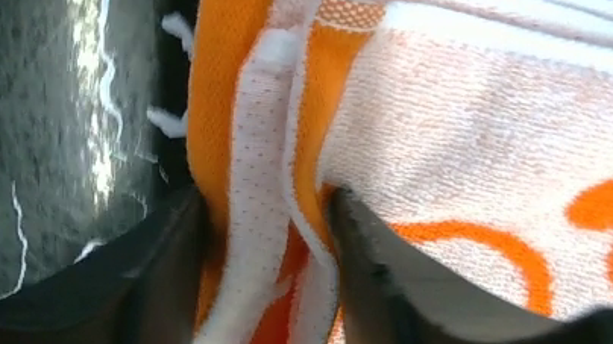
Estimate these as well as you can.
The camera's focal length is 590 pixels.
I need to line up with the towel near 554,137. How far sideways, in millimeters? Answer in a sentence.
The lateral shift required before the jaws line up with the towel near 554,137 is 67 mm to the right.
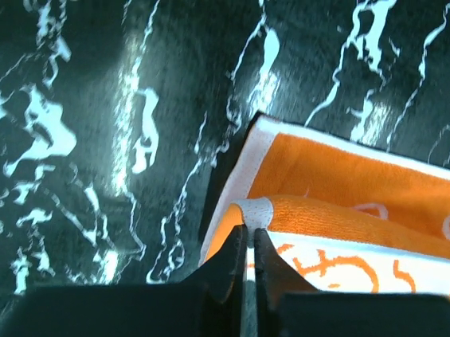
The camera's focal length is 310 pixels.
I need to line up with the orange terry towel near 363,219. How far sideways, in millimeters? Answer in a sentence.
The lateral shift required before the jaws line up with the orange terry towel near 363,219 is 66 mm to the right.
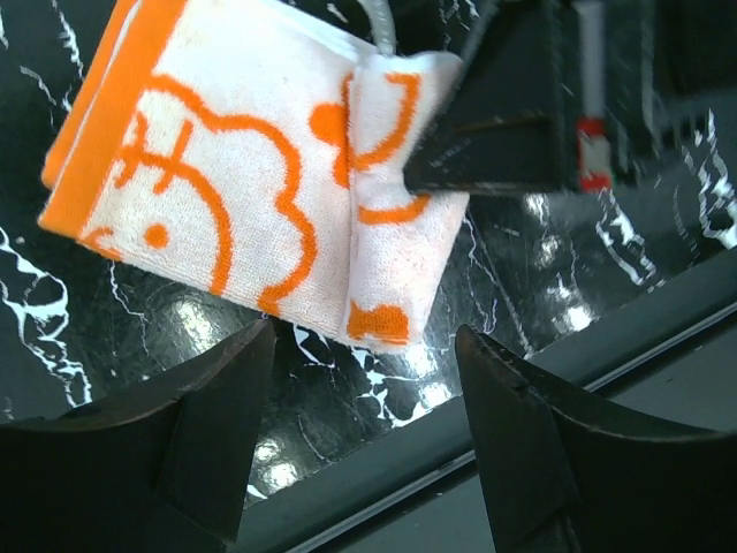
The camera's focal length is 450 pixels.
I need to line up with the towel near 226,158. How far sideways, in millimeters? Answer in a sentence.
The lateral shift required before the jaws line up with the towel near 226,158 is 62 mm to the left.
